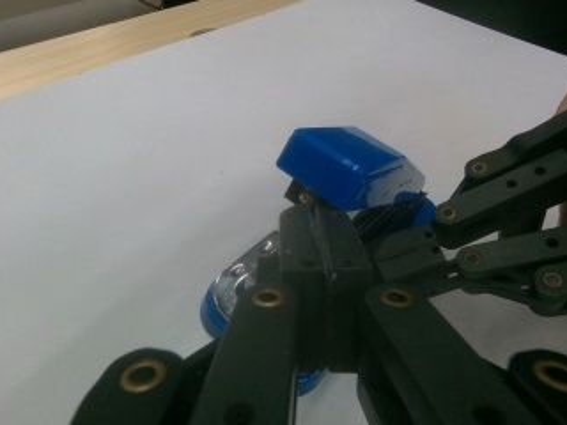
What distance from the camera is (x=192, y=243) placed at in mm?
186

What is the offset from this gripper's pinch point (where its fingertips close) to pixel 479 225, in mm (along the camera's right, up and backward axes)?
(64, 3, -27)

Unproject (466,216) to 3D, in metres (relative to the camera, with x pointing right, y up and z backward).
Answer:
(0.064, -0.002, -0.136)

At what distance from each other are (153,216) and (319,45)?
0.247 metres

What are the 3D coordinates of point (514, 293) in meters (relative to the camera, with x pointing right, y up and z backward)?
(0.075, -0.026, -0.127)

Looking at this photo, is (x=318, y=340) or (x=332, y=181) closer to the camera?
(x=318, y=340)

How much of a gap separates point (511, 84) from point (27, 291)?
40.2cm

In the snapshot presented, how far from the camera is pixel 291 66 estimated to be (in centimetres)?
32.0

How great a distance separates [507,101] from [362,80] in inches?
5.01

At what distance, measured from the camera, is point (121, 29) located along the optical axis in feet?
1.206

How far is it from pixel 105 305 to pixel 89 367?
26mm

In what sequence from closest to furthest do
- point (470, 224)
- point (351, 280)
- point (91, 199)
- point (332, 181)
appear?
1. point (351, 280)
2. point (332, 181)
3. point (470, 224)
4. point (91, 199)

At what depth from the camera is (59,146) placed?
216 millimetres

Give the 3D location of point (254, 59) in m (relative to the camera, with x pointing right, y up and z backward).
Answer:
(-0.025, 0.128, -0.320)

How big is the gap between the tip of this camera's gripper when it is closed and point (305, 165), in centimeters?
2.3

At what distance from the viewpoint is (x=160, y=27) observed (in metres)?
0.381

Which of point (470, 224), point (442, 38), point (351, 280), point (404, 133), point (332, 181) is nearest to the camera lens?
point (351, 280)

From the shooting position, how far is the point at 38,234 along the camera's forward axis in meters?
0.175

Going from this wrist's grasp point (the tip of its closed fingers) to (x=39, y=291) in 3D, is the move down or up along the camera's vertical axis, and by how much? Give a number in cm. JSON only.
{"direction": "down", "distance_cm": 2.6}

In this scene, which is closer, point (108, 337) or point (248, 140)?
point (108, 337)

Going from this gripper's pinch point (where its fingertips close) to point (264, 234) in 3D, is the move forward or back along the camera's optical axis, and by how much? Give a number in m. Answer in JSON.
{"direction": "forward", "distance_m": 0.082}

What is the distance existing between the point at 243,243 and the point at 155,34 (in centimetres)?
28.1

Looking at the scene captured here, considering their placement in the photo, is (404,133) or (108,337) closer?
(108,337)

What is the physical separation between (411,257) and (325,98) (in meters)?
0.192

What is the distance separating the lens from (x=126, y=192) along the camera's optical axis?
7.92 inches

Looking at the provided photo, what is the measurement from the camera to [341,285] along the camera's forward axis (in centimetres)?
6.4

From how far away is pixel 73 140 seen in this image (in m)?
0.221
